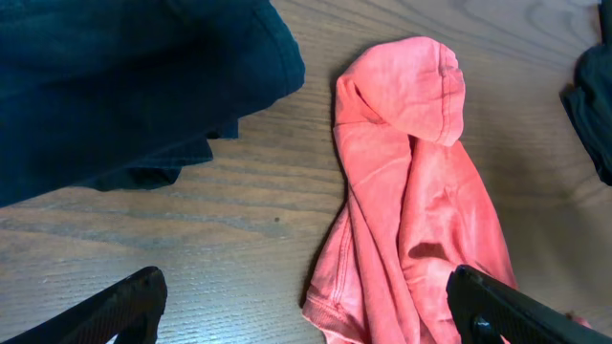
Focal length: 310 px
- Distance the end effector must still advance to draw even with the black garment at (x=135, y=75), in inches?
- 2.1 inches along the approach axis.
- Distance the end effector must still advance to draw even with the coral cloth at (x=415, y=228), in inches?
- 5.5 inches along the approach axis.
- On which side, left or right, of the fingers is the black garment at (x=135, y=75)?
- Left, judging by the image.
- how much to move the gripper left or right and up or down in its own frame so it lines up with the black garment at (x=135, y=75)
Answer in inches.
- You'd move 2.6 inches left and 2.1 inches up.
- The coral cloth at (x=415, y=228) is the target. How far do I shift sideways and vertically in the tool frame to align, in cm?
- Move the gripper 8.9 centimetres right and 8.3 centimetres down.
